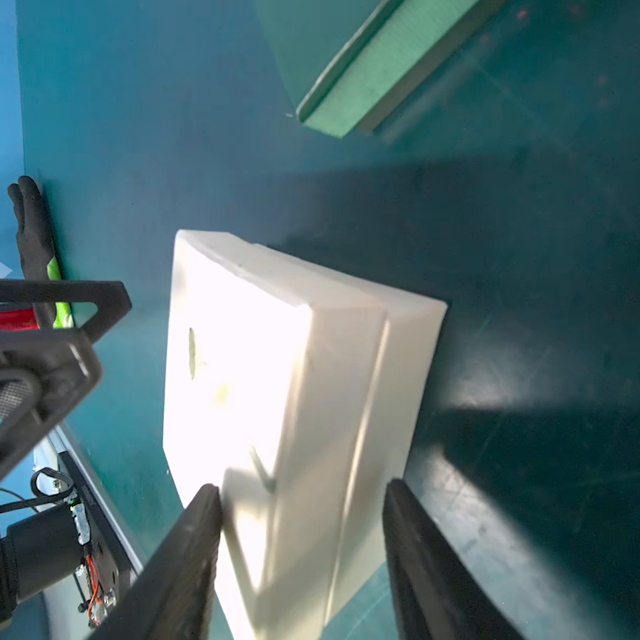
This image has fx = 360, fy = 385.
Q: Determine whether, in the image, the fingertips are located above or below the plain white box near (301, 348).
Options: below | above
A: below
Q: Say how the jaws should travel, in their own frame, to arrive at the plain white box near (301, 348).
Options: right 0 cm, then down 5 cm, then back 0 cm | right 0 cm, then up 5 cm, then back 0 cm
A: right 0 cm, then up 5 cm, then back 0 cm
